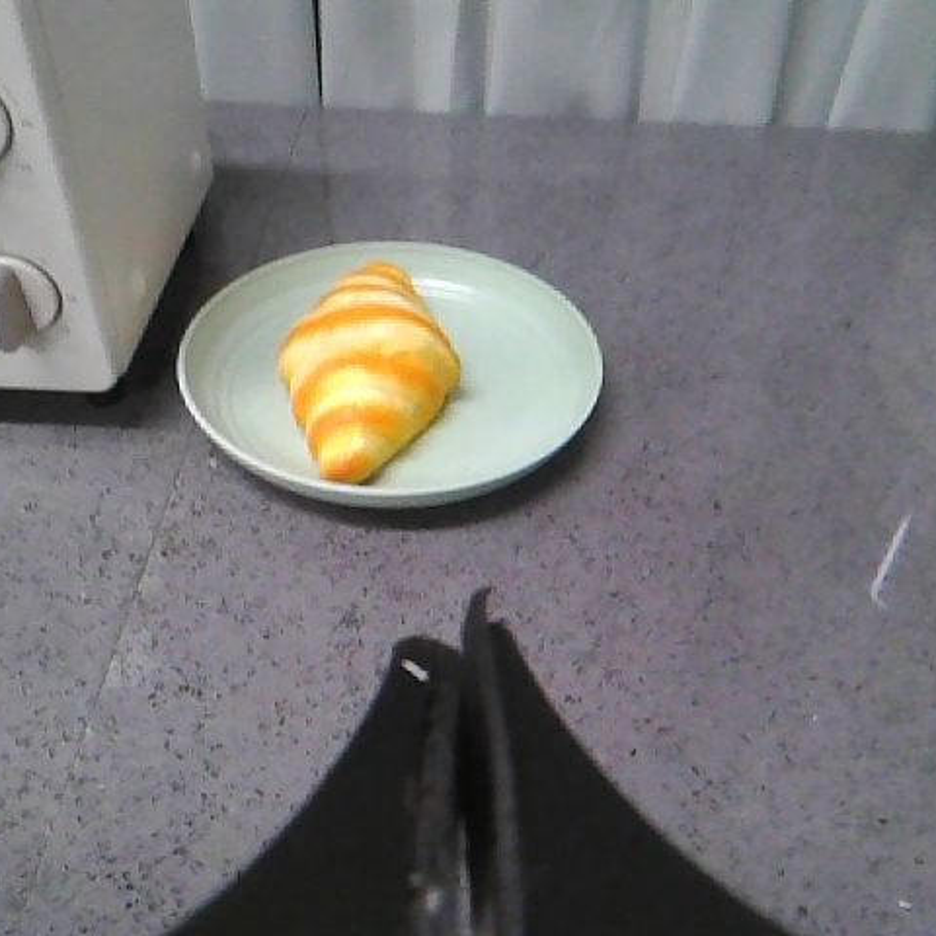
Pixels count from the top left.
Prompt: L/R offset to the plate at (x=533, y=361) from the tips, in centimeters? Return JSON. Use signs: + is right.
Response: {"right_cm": 4.1}

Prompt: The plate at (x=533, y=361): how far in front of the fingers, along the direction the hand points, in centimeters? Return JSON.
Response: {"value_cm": 36.4}

